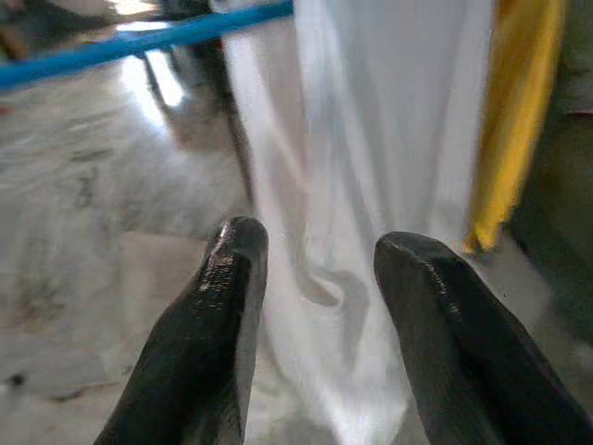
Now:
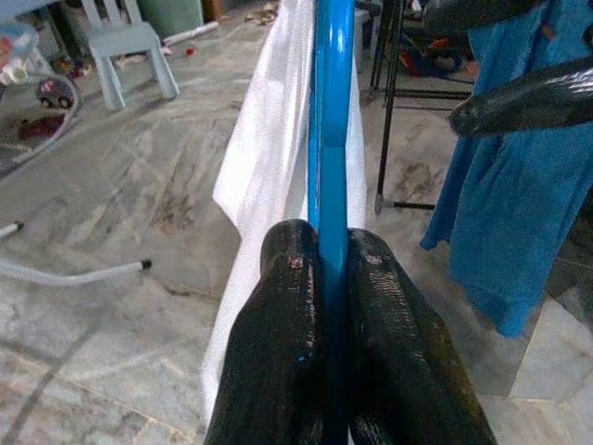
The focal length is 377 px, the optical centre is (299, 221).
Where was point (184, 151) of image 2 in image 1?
[29, 228]
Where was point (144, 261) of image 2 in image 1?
[9, 381]
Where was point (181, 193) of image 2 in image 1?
[37, 278]
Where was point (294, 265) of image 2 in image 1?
on the gripper
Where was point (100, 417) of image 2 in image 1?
out of view
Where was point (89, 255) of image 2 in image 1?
out of view
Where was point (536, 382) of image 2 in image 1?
hidden
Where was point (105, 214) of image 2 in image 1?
out of view
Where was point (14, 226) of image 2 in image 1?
out of view
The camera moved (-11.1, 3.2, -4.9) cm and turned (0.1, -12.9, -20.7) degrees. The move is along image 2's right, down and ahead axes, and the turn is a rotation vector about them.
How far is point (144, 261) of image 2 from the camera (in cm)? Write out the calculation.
In image 1: (9, 381)
Lens distortion: small
With the camera's turn undone = (9, 381) rotated by (-0.1, 12.9, 20.7) degrees = (94, 276)
Parallax in x = 94 - 144 = -50 px
Pixels from centre = 94 - 299 = -205 px
Depth = (focal length * move right - pixels from centre * move ahead) / parallax = (377 * (-11.1) - (-205) * (-4.9)) / (-50) = (-4184.7 - 1004.5) / (-50) = -5189.2 / (-50) = 103.8 cm
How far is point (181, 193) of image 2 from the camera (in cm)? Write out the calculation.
In image 1: (37, 278)
Lens distortion: small
With the camera's turn undone = (37, 278) rotated by (-0.1, 12.9, 20.7) degrees = (143, 201)
Parallax in x = 143 - 181 = -38 px
Pixels from centre = 143 - 299 = -156 px
Depth = (focal length * move right - pixels from centre * move ahead) / parallax = (377 * (-11.1) - (-156) * (-4.9)) / (-38) = (-4184.7 - 764.4) / (-38) = -4949.1 / (-38) = 130.2 cm
